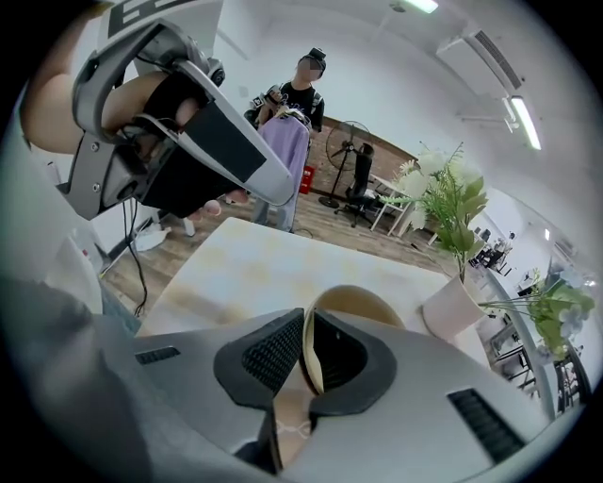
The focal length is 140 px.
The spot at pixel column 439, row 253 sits 7.8 feet from the camera.
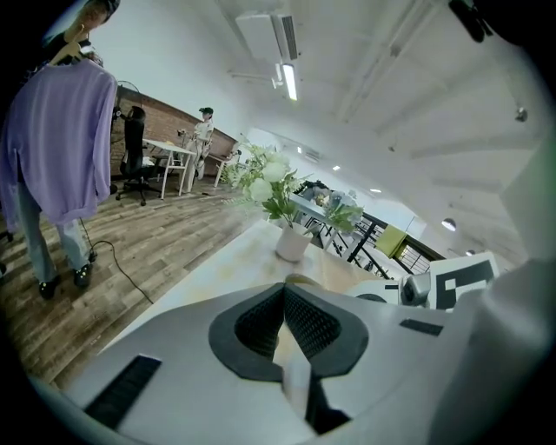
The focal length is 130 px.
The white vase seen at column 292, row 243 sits 1.1 feet from the camera.
